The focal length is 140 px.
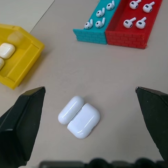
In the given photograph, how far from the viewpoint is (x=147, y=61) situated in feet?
0.761

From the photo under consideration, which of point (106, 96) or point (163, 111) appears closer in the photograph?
point (163, 111)

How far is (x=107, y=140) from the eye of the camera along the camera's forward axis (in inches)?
7.48

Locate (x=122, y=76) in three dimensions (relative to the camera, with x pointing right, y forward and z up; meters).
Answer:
(0.064, 0.233, 0.013)

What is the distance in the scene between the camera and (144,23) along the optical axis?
0.859 ft

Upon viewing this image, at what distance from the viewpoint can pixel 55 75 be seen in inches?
10.90

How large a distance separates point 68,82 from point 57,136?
0.100 metres

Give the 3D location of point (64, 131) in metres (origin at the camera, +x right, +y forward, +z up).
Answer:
(-0.031, 0.214, -0.074)

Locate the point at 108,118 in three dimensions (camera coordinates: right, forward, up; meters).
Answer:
(0.035, 0.205, -0.051)

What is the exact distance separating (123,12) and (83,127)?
258 millimetres

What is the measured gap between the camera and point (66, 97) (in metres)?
0.246

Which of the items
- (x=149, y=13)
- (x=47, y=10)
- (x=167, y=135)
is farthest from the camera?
(x=47, y=10)

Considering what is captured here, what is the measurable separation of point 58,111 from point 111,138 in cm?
9.7

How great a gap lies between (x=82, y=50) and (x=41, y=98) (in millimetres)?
213

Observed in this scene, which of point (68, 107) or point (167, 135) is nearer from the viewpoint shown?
point (167, 135)

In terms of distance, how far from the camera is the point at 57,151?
20.2 cm

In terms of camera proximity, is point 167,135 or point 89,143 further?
point 89,143

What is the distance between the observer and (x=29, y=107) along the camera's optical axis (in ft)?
0.228

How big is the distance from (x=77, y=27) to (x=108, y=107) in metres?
0.212

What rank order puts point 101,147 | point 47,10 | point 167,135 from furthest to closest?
1. point 47,10
2. point 101,147
3. point 167,135

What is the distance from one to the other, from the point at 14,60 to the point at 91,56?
198mm

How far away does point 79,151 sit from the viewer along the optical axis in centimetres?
19.3

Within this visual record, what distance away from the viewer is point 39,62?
0.310m
